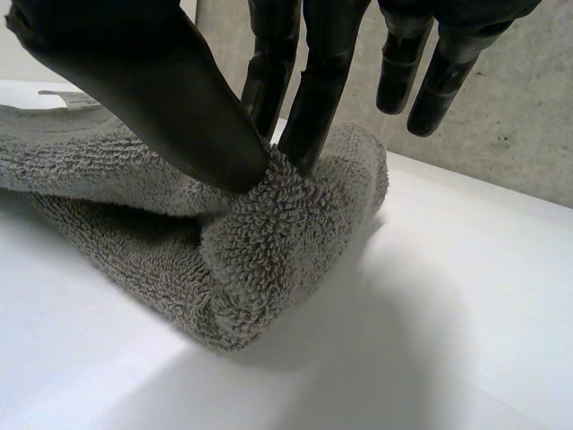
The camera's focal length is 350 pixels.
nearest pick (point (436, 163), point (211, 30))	point (436, 163)
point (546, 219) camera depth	19 inches
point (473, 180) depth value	24 inches
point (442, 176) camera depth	23 inches
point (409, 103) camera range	26 inches
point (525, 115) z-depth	22 inches
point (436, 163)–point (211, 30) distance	26 inches
